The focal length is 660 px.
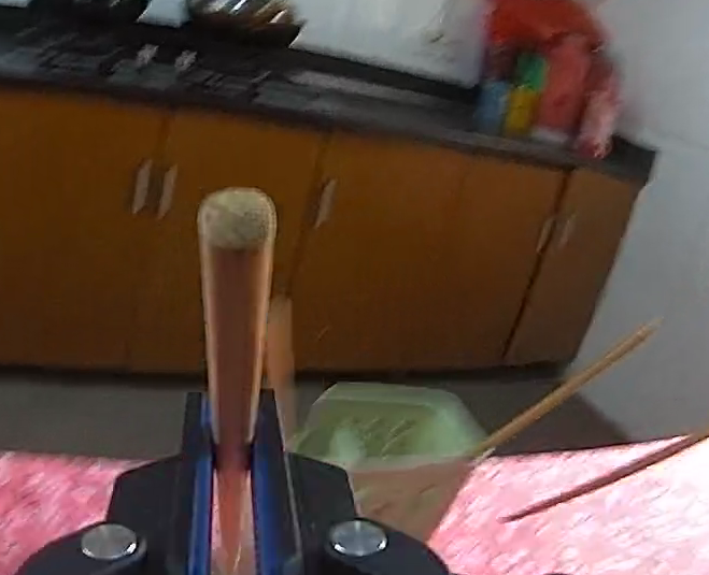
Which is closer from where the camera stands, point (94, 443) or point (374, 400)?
point (374, 400)

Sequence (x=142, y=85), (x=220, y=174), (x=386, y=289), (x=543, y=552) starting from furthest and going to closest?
(x=386, y=289) > (x=220, y=174) > (x=142, y=85) > (x=543, y=552)

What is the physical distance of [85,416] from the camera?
1.423 metres

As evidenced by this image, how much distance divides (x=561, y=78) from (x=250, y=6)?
3.433 feet

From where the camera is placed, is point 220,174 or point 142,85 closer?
point 142,85

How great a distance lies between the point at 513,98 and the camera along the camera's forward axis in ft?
6.901

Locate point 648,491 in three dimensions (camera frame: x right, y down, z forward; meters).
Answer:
(0.328, 0.221, 0.650)

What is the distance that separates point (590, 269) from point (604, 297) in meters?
0.157

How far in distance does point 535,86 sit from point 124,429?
5.412 ft

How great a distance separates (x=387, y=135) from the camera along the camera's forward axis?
5.133ft

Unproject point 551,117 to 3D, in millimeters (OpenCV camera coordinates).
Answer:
(655, -536, 2041)

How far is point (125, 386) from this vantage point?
1570mm

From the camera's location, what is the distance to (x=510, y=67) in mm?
2149

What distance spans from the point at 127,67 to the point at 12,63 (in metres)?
0.260

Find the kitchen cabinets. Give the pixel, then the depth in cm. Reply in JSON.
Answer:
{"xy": [61, 216], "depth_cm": 130.9}

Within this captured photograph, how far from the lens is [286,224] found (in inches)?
61.24

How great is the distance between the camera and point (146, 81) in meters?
1.303

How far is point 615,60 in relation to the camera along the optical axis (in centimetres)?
214.7

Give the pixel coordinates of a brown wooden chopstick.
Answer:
[234,303]
